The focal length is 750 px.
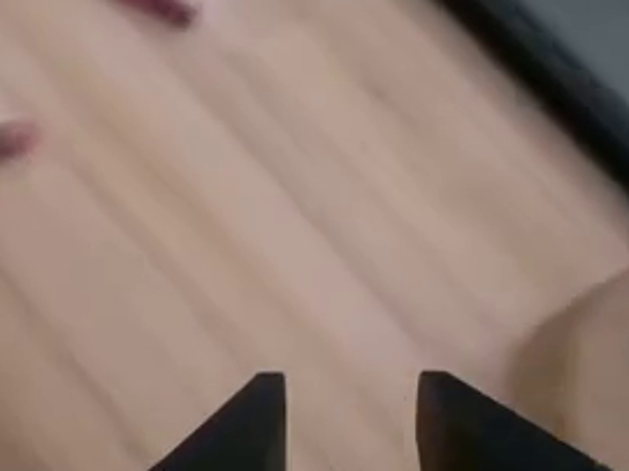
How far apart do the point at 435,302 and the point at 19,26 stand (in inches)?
6.60

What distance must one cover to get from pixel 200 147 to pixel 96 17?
0.205 ft

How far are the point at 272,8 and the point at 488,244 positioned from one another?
0.410 ft

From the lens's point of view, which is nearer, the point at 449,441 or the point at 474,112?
the point at 449,441

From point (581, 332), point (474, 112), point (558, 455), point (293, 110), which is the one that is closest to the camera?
point (558, 455)

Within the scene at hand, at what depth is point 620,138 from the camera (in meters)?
0.315

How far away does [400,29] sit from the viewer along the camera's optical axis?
0.323 meters

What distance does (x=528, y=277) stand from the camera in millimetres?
277

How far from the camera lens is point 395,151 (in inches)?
11.22

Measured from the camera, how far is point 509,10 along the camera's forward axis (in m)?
0.329

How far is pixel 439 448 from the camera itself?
0.093 meters

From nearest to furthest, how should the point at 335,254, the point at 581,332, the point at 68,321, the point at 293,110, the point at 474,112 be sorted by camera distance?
the point at 68,321 < the point at 581,332 < the point at 335,254 < the point at 293,110 < the point at 474,112

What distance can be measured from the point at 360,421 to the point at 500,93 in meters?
0.167

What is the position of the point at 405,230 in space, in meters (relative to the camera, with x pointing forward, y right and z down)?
(0.267, 0.032, -0.001)

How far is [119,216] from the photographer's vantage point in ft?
0.750

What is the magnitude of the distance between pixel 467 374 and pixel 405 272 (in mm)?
40

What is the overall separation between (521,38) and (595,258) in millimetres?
99

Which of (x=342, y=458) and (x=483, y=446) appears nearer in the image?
(x=483, y=446)

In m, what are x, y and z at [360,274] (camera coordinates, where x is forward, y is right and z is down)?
(0.251, 0.015, 0.013)

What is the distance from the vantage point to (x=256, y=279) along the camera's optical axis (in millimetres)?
235

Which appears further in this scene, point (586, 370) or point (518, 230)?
point (518, 230)

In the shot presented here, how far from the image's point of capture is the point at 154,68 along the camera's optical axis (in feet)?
0.866

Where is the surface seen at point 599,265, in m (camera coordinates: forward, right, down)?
(0.294, 0.110, 0.012)
